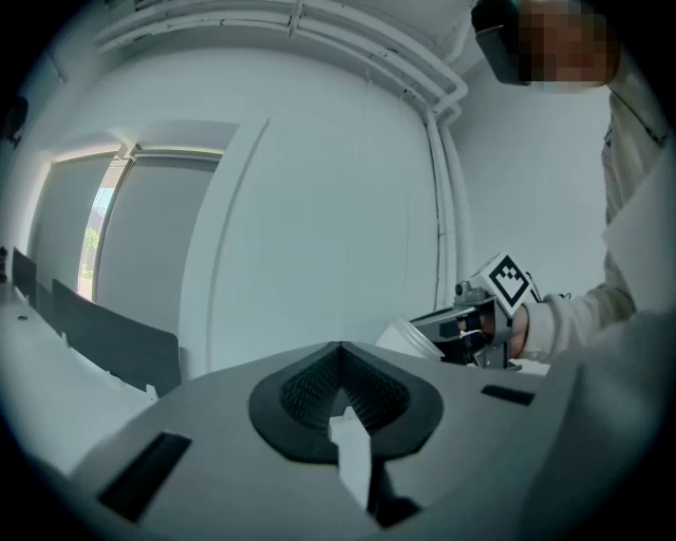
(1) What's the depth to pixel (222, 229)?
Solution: From the lens, pixel (222, 229) is about 41.4 cm away.
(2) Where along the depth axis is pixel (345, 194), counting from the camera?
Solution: The estimated depth of pixel (345, 194) from the camera is 60.0 cm.
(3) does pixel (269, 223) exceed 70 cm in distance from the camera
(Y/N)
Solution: N
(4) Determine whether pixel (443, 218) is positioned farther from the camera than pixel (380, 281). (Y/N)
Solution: Y
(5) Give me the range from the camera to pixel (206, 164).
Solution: The distance from the camera to pixel (206, 164) is 56.1 cm.
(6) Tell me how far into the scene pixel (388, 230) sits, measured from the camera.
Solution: Pixel (388, 230) has a depth from the camera of 66.0 cm.
